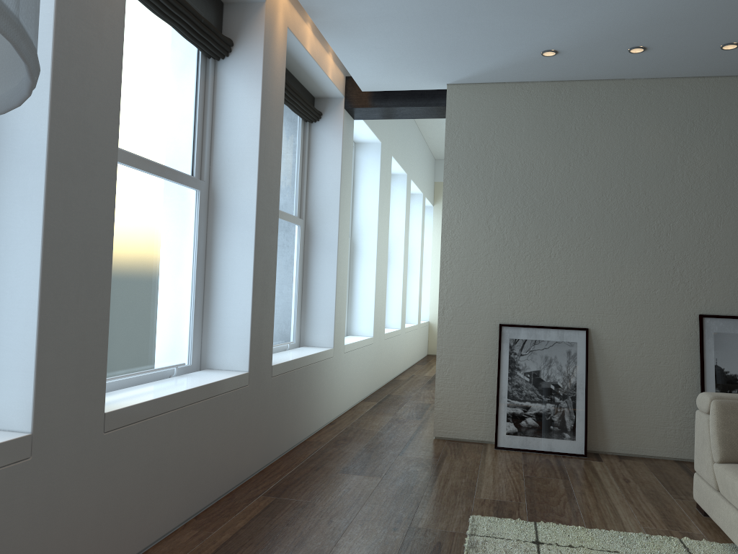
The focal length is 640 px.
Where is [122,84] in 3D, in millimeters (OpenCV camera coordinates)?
(-1231, -960, 3196)

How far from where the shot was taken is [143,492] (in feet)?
9.28

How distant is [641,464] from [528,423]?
2.82ft

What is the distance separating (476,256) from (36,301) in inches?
149

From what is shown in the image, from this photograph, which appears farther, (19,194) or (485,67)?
(485,67)

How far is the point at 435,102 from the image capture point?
5745mm

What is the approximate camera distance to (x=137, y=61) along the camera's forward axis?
3.31 meters

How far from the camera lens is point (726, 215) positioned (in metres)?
4.94

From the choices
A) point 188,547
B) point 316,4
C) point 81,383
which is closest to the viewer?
point 81,383

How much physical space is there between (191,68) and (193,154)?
0.51 meters

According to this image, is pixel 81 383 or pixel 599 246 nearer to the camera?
pixel 81 383

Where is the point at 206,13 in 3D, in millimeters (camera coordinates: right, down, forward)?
(-978, -1585, 3846)

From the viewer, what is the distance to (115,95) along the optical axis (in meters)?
2.53

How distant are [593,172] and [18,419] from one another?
4443mm

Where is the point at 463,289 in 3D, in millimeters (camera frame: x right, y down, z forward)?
(793, 106, 5350)

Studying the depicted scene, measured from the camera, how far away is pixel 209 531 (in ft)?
10.2

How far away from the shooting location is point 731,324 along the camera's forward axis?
488cm

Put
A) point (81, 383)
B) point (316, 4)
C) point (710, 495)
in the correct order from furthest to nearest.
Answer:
point (316, 4), point (710, 495), point (81, 383)

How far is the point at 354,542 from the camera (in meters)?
3.06

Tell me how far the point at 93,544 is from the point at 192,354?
152cm

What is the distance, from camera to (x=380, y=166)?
302 inches

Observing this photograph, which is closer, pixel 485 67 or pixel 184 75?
pixel 184 75

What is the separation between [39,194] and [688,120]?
471 cm
